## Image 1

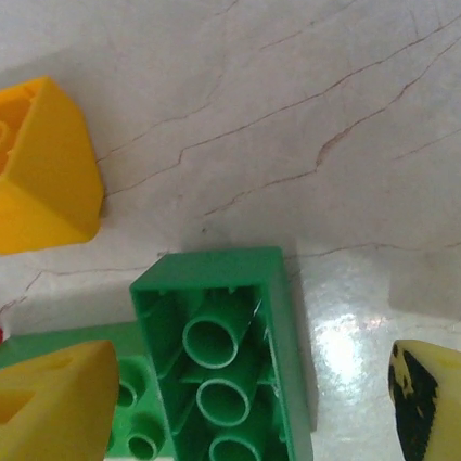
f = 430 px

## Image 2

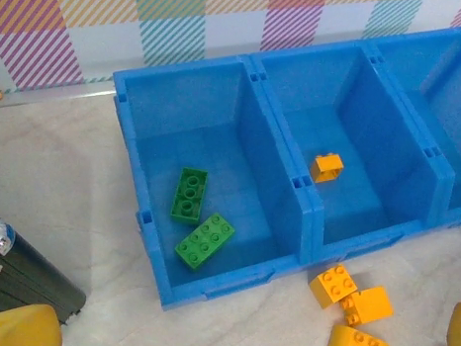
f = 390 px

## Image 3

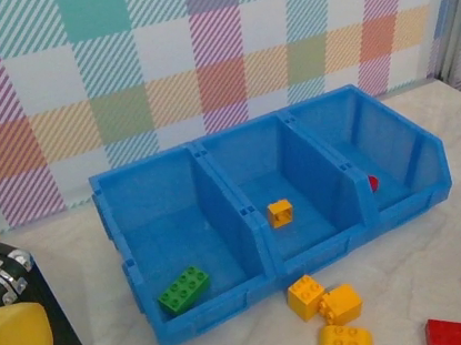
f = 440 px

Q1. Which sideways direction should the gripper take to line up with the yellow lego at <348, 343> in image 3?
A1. Right.

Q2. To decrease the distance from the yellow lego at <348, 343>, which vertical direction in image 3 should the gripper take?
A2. Down.

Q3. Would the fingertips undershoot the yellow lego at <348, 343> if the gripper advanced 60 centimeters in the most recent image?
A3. No.

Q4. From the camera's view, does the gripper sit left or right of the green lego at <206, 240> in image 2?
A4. Right.

